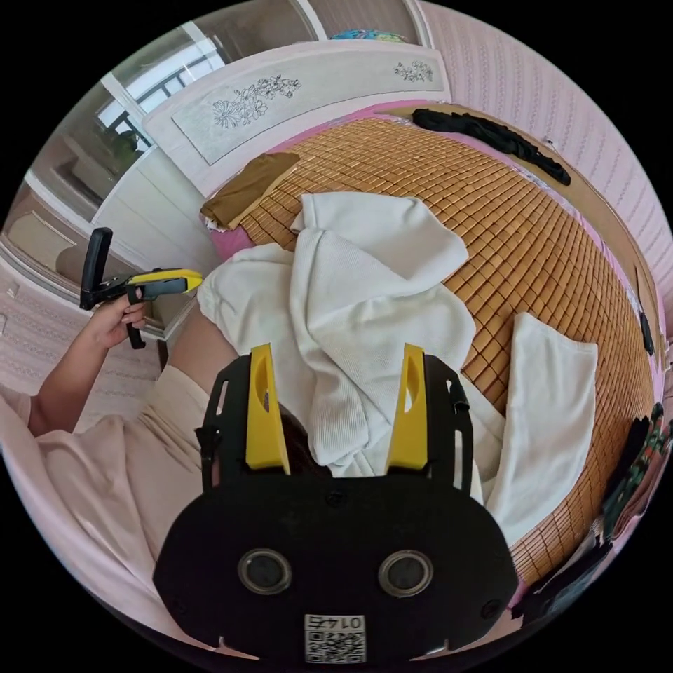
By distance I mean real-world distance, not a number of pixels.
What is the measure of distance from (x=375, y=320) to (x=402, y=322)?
35 mm

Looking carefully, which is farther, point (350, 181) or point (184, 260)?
point (184, 260)

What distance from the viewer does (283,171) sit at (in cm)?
40.9

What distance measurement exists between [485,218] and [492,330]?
0.793 ft

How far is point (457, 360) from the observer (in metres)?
0.215

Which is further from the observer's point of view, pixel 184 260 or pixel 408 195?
pixel 184 260

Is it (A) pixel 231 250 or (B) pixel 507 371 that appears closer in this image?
(B) pixel 507 371

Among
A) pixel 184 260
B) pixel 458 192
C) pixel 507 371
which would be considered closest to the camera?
pixel 507 371

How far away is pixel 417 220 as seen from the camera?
0.276 meters

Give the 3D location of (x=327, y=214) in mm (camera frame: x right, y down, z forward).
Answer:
(-18, -229, 307)

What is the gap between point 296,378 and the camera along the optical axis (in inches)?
10.26

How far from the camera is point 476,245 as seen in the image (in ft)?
0.858

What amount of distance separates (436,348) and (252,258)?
0.332 metres

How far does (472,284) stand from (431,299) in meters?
0.082

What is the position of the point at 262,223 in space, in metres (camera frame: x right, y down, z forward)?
(-0.169, -0.267, 0.375)

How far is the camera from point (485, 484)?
0.168 metres

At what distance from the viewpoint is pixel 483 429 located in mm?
190

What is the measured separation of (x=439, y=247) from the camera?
9.71 inches

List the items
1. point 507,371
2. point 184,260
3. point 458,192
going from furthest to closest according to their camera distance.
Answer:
point 184,260
point 458,192
point 507,371

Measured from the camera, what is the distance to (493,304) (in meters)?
0.233

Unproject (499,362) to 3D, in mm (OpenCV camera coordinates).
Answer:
(217, 26, 211)

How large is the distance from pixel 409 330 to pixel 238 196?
565mm

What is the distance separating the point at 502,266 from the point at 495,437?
0.864 ft
